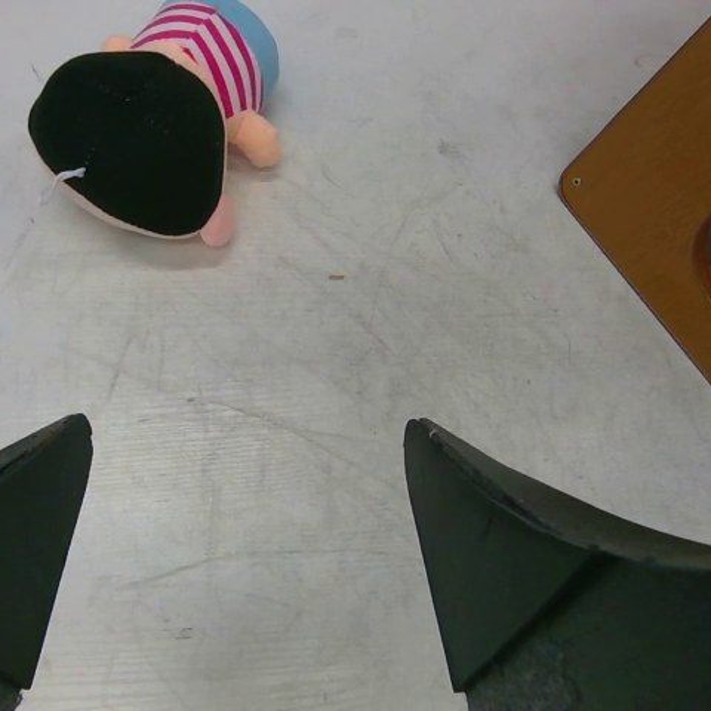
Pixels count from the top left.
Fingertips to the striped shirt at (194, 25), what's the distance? It's 28.2 cm.
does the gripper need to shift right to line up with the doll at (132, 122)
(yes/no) No.
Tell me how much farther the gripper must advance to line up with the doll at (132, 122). About 20.0 cm along the axis.
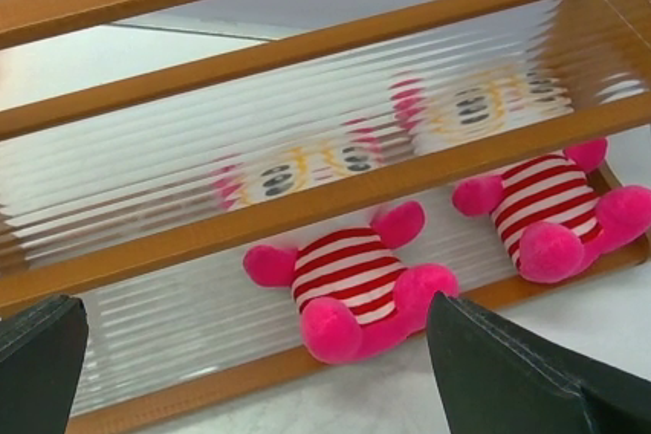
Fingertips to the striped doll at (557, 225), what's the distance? It's 32.7 cm.
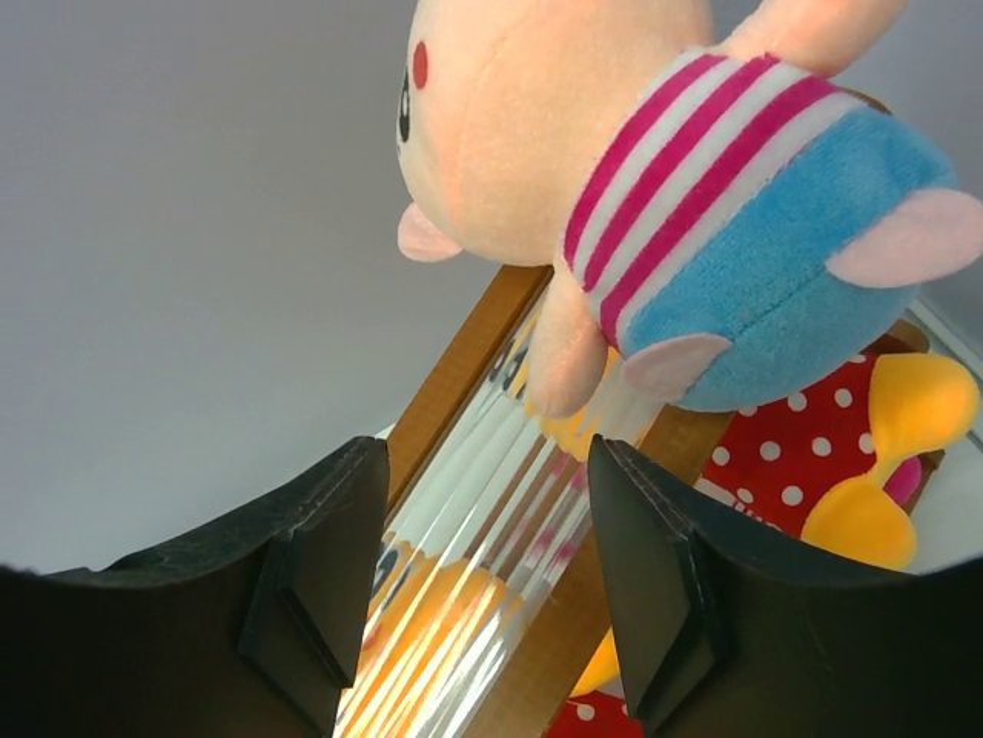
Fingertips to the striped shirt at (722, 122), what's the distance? It's 9.6 cm.
